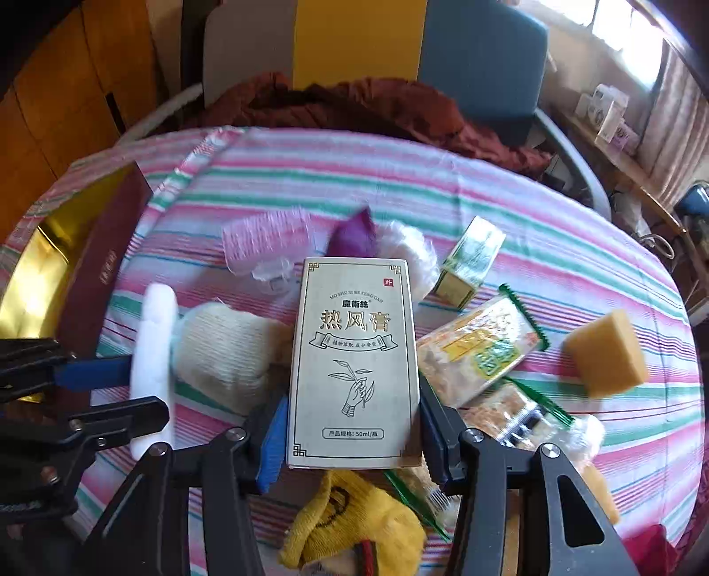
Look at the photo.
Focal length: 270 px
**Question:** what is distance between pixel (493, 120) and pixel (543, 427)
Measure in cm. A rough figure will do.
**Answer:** approx 84 cm

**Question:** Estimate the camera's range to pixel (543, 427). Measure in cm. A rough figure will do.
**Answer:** About 12 cm.

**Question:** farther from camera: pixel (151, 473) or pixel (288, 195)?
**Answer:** I'd go with pixel (288, 195).

